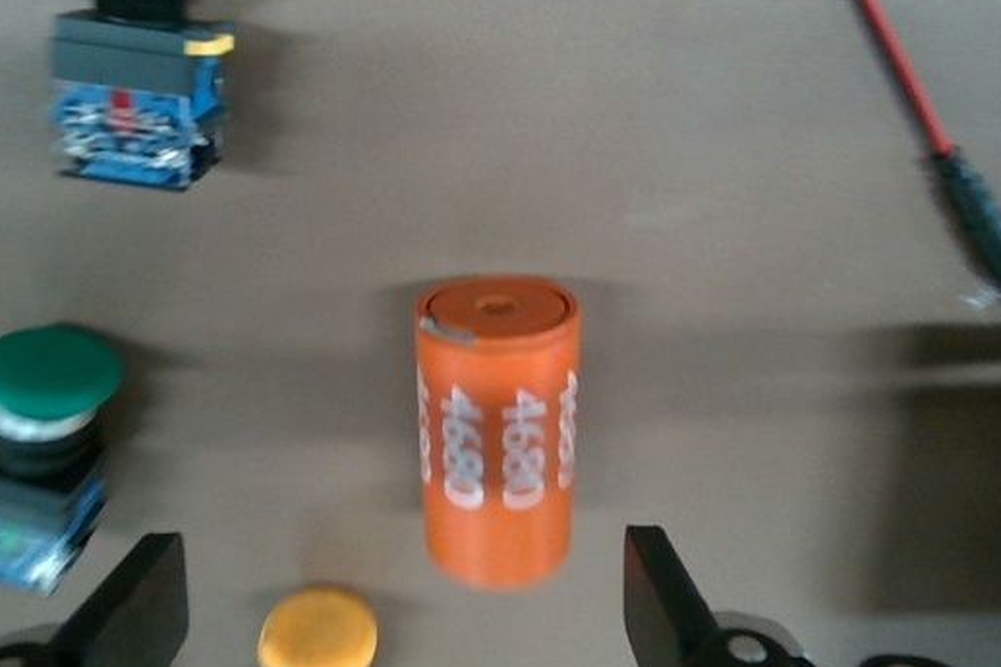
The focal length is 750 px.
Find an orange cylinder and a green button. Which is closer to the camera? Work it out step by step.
Orange cylinder: pixel (495, 333), depth ≈ 18.9 cm
Green button: pixel (49, 372), depth ≈ 21.5 cm
Compare the depths: 18.9 < 21.5
Answer: orange cylinder
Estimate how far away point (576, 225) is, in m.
0.22
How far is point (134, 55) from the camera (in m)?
0.18
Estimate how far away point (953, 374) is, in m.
0.23
